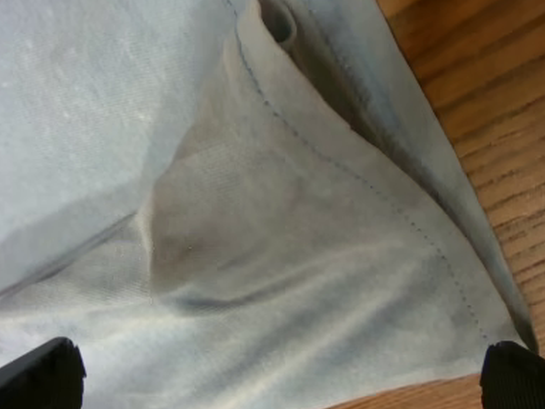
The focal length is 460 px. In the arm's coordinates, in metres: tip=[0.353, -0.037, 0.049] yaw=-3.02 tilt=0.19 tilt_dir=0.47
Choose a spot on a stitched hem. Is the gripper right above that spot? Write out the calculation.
Stitched hem: at (399, 212)
Where the gripper would land: (310, 238)
Error right in the picture ≈ 0.024 m
Error up in the picture ≈ 0.009 m
Picture right, in the arm's axes = (cos(yaw), sin(yaw)) = (cos(-3.02), sin(-3.02)) = (-0.993, -0.121)
Picture up, in the arm's axes = (-sin(yaw), cos(yaw)) = (0.121, -0.993)
Move = error right × picture right + error up × picture up = 0.024 × (-0.993, -0.121) + 0.009 × (0.121, -0.993) = (-0.023, -0.012) m
Goal = tip + move = (0.353, -0.037) + (-0.023, -0.012) = (0.330, -0.049) m
Distance to move = √((-0.023)² + (-0.012)²) = 0.026 m
Lined up (within 0.02 m)? 0.026 ≥ 0.02, so no
